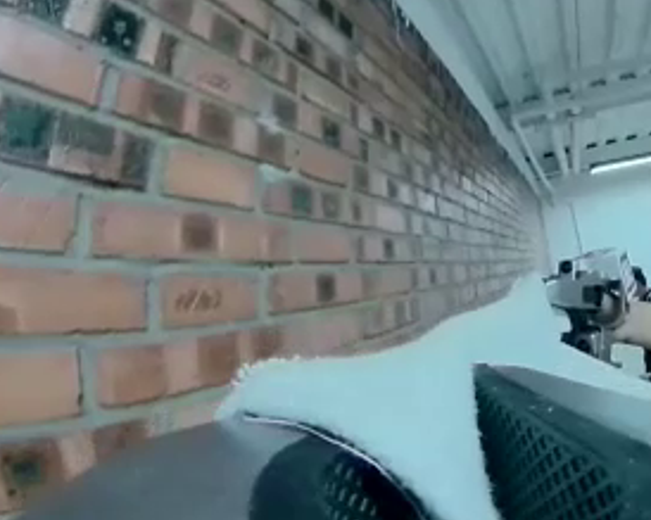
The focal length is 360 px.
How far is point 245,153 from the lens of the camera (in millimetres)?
415

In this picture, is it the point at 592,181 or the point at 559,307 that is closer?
the point at 559,307

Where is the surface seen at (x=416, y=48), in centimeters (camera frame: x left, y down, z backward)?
(-23.1, -60.8, -89.5)

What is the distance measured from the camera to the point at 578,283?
33.8 centimetres

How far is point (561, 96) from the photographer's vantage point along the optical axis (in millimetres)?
1742

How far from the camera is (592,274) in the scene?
0.345 m

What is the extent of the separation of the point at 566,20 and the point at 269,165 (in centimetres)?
179.0

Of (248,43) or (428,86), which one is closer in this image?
(248,43)

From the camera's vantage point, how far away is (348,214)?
56.2 centimetres

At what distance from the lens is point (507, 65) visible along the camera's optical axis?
1.694 m

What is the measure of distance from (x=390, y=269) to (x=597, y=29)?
184.6 cm

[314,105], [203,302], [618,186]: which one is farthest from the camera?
[618,186]

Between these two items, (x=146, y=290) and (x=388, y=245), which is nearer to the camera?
(x=146, y=290)

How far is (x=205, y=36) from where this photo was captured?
1.214 ft

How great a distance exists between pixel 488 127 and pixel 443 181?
37.60 inches

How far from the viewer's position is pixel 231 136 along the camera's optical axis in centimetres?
40.0

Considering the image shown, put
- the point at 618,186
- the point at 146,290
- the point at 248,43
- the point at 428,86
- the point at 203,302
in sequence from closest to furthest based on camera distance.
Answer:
the point at 146,290 → the point at 203,302 → the point at 248,43 → the point at 428,86 → the point at 618,186

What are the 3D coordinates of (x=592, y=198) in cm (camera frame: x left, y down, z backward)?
(-286.1, -60.3, -310.8)

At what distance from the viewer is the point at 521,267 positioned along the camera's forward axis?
177.4 cm

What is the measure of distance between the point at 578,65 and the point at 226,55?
2.219m

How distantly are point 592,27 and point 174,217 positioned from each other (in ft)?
6.770

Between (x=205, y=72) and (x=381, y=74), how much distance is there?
0.445m

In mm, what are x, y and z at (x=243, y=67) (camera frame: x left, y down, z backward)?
(111, -226, -414)
